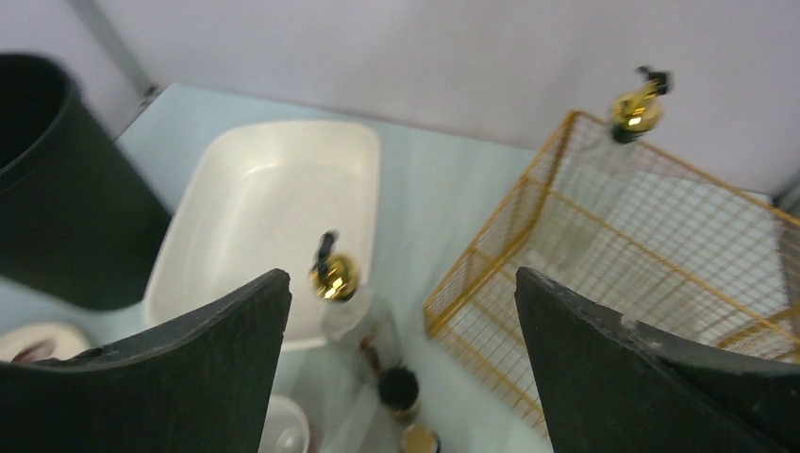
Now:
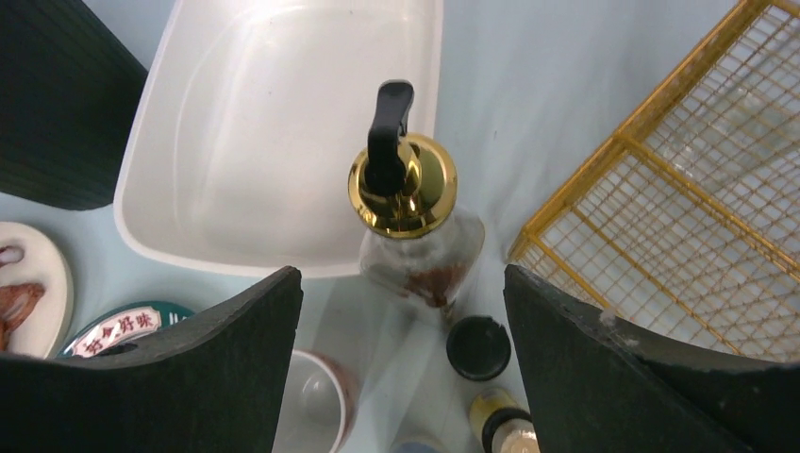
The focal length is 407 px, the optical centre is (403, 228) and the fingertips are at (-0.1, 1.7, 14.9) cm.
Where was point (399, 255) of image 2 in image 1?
[337, 314]
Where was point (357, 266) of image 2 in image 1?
[321, 339]
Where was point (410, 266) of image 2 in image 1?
[344, 321]
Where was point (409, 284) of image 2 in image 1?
[347, 334]
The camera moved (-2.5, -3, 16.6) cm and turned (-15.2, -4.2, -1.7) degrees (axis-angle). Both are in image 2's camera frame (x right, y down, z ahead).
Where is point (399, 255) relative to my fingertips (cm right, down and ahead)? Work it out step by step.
Same point in image 1: (337, 314)
Lens distortion: small
Corrected for the turn = (337, 314) rotated by (15.2, 4.2, 1.7) degrees = (368, 203)
Disparity in y = 203 - 255 = -52 px
Pixels from centre = 203 - 228 = -25 px
Depth = (focal length × move down - pixels from centre × move ahead) / disparity = (407 × (-3) - (-25) × 16.6) / (-52) = (-1221 - (-415)) / (-52) = -806 / (-52) = 15.5 cm
Right of the camera = (x - centre x) × depth / focal length = (399 - 403) × 15.5 / 407 = -0.2 cm
Down from the camera = (y - centre y) × depth / focal length = (255 - 228) × 15.5 / 407 = 1.0 cm
Offset = (right, down, depth) - fingertips = (-0.2, 1.0, 15.5) - (-0.1, 1.7, 14.9) = (-0.1, -0.7, 0.6) cm
Between the fingers? maybe
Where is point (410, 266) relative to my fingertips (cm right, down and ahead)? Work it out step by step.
Same point in image 1: (344, 321)
Lens distortion: small
Corrected for the turn = (344, 321) rotated by (15.2, 4.2, 1.7) degrees = (374, 210)
Disparity in y = 210 - 266 = -56 px
Pixels from centre = 210 - 228 = -18 px
Depth = (focal length × move down - pixels from centre × move ahead) / disparity = (407 × (-3) - (-18) × 16.6) / (-56) = (-1221 - (-298.8)) / (-56) = -922.2 / (-56) = 16.5 cm
Right of the camera = (x - centre x) × depth / focal length = (410 - 403) × 16.5 / 407 = 0.3 cm
Down from the camera = (y - centre y) × depth / focal length = (266 - 228) × 16.5 / 407 = 1.5 cm
Offset = (right, down, depth) - fingertips = (0.3, 1.5, 16.5) - (-0.1, 1.7, 14.9) = (0.4, -0.2, 1.6) cm
Between the fingers? maybe
